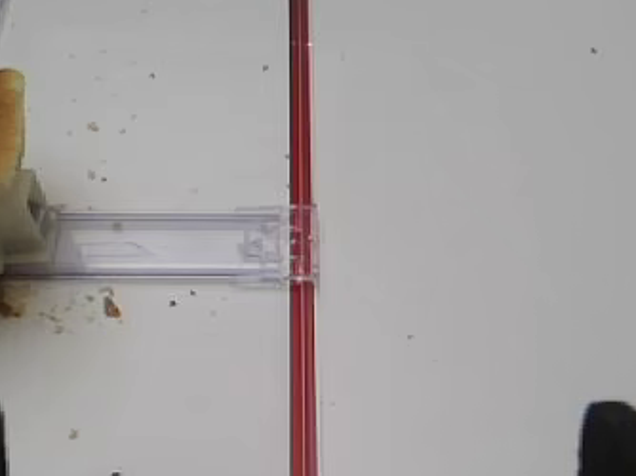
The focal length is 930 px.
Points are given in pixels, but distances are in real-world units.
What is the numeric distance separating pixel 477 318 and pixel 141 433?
0.14 metres

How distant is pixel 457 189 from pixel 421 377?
0.10m

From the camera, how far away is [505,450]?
14.07 inches

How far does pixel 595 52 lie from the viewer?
48.4cm

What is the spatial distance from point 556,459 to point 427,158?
152 mm

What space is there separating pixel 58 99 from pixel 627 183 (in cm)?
27.5

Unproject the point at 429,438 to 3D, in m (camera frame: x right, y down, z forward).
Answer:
(0.043, 0.077, 0.360)

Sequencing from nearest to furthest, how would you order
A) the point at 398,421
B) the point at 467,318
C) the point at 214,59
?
the point at 398,421, the point at 467,318, the point at 214,59

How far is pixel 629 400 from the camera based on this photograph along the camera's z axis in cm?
37.1

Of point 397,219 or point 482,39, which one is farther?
point 482,39

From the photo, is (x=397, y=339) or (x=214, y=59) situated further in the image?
(x=214, y=59)

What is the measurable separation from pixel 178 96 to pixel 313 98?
6.7 cm

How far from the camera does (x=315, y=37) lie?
0.48 m

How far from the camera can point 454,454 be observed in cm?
35.6

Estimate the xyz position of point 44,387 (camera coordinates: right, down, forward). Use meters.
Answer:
(-0.108, 0.059, 0.366)

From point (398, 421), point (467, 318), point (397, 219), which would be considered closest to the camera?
point (398, 421)

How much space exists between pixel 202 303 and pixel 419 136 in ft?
0.45

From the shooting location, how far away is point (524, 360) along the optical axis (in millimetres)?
380

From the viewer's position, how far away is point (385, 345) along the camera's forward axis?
382 millimetres

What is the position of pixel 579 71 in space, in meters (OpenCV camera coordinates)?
(0.133, -0.085, 0.476)

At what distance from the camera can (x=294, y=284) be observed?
0.40 metres

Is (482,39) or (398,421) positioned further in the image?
(482,39)

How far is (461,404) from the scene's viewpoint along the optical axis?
1.207ft
